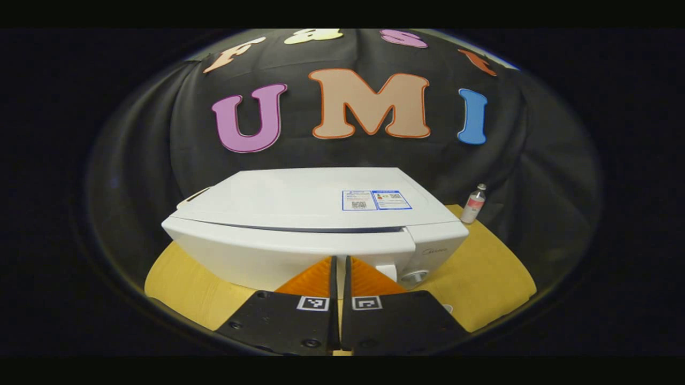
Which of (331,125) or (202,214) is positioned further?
(331,125)

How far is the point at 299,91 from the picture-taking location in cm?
38.8

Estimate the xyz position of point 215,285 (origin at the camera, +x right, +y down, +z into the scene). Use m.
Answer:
(-0.311, 0.251, 0.269)

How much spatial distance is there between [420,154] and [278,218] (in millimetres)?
469

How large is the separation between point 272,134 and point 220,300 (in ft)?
1.741

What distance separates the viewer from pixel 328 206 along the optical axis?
0.672 feet

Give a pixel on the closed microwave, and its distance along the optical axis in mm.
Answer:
[321,230], 167 mm

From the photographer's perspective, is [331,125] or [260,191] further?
[331,125]

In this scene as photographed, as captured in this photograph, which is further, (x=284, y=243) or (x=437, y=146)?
(x=437, y=146)

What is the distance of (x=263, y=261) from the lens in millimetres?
159

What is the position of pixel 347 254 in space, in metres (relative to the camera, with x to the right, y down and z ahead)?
(0.004, 0.060, 0.142)

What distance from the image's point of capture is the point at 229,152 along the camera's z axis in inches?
19.15

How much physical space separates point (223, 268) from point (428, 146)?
0.610 m

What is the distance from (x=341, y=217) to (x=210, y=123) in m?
0.636

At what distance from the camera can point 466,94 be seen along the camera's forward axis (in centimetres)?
34.4

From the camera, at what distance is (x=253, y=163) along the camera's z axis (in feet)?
1.668

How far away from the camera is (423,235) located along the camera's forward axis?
15.4 cm

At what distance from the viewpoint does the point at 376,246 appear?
145mm
